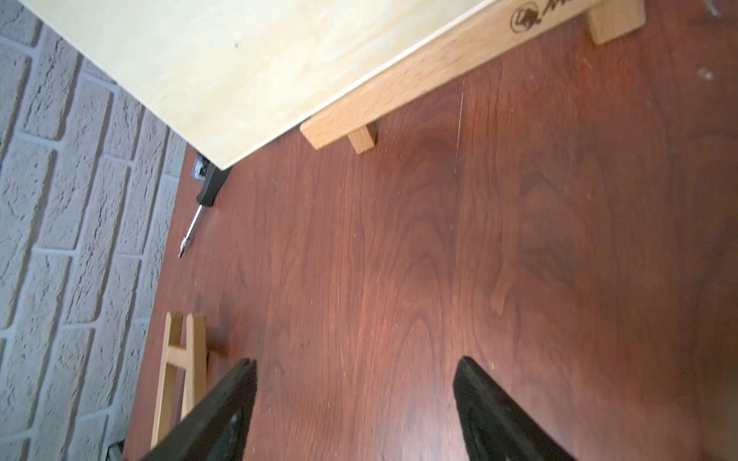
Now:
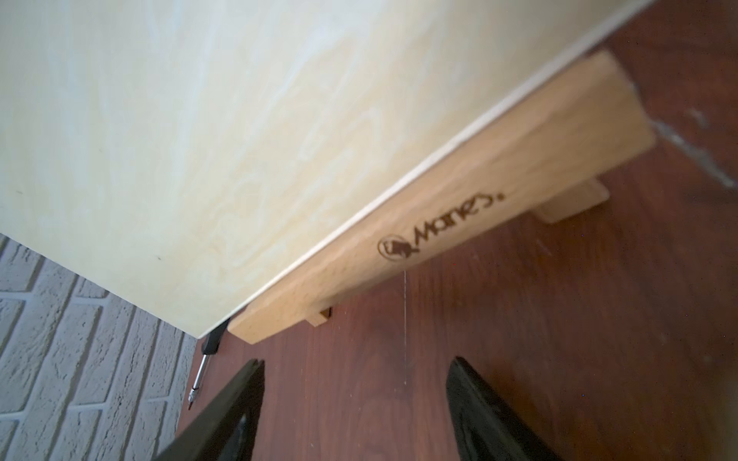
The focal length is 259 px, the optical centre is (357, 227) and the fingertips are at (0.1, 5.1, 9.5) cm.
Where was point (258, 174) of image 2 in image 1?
out of view
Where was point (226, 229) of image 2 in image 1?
[344, 8]
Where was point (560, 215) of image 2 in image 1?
[607, 35]
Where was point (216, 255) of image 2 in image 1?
[311, 45]
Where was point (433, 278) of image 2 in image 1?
[490, 95]
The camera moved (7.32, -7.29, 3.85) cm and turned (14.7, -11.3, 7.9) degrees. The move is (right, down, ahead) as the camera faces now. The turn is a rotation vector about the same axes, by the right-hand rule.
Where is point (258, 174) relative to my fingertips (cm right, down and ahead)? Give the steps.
Match in image 1: out of view, so can't triangulate
Depth ≈ 8.6 cm
Right of the camera ≈ -3.3 cm
Down from the camera ≈ -1.6 cm
From the fingertips = (right, down, depth) - fingertips = (-3.3, -1.6, 8.6) - (0.1, 5.1, 9.5) = (-3.4, -6.7, -0.9) cm
Would closing now pinch that exact spot? no
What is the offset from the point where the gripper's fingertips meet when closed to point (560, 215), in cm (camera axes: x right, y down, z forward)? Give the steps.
Match in image 1: (607, 35)
Lens distortion: small, but non-square pixels can throw off triangulation
Depth ≈ 8.8 cm
Right of the camera = (x - centre x) · depth / focal length = (560 - 357) · 8.8 / 259 = 6.9 cm
Down from the camera = (y - centre y) · depth / focal length = (215 - 227) · 8.8 / 259 = -0.4 cm
From the fingertips = (right, down, depth) - fingertips = (6.9, -0.4, 8.8) - (0.1, 5.1, 9.5) = (6.8, -5.5, -0.7) cm
Would closing now pinch that exact spot? no
